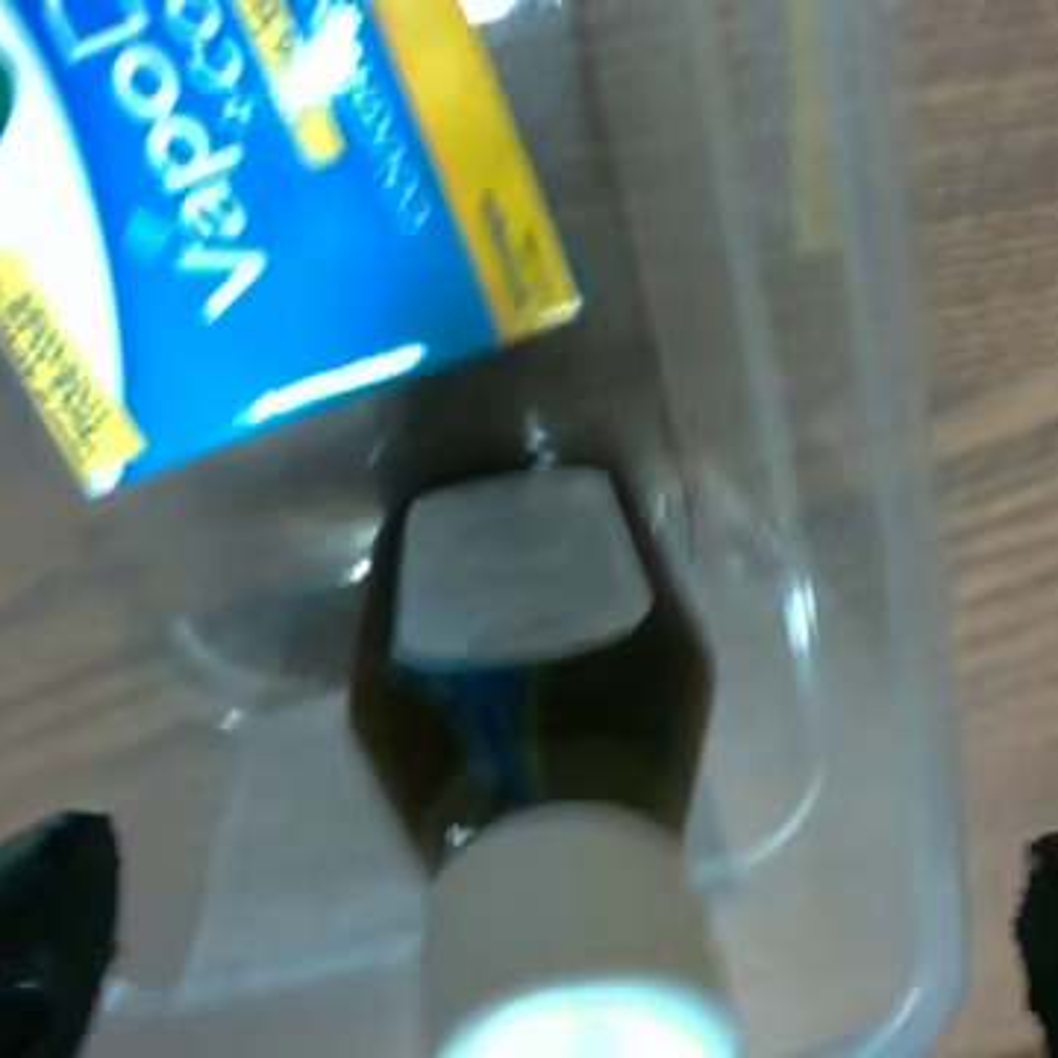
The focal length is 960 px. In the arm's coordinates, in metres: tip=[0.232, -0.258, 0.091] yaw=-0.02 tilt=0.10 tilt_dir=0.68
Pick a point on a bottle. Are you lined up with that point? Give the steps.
Bottle: pixel (533, 686)
Spot straight below the gripper: (556, 870)
Offset right in the image ≈ -0.001 m
Offset up in the image ≈ 0.006 m
Image right, in the arm's axes = (cos(yaw), sin(yaw)) = (cos(-0.02), sin(-0.02)) = (1.000, -0.020)
Image up, in the arm's axes = (-sin(yaw), cos(yaw)) = (0.020, 1.000)
Move = offset right × image right + offset up × image up = -0.001 × (1.000, -0.020) + 0.006 × (0.020, 1.000) = (-0.001, 0.006) m
Goal = tip + move = (0.232, -0.258) + (-0.001, 0.006) = (0.231, -0.252) m
Length of the move = √((-0.001)² + 0.006²) = 0.006 m
Lined up (within 0.02 m)? 0.006 < 0.02, so yes
